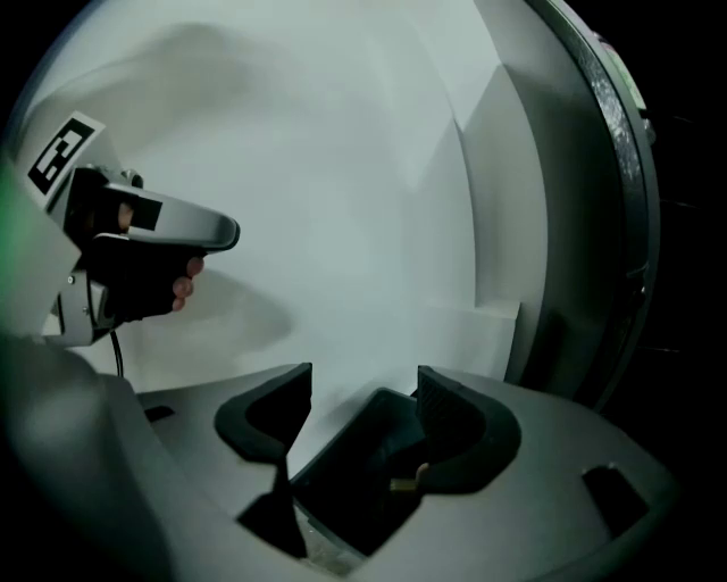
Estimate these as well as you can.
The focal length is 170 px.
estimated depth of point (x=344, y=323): 33 centimetres
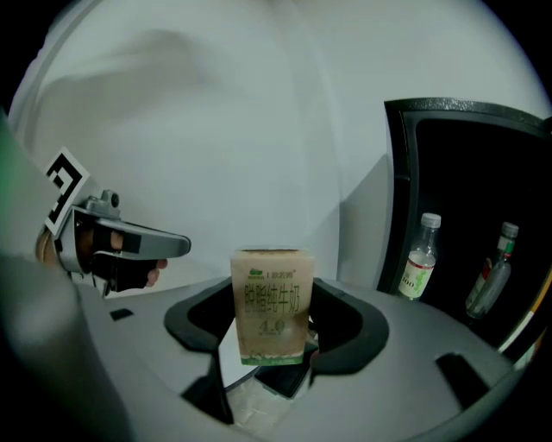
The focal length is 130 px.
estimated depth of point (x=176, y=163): 23 centimetres
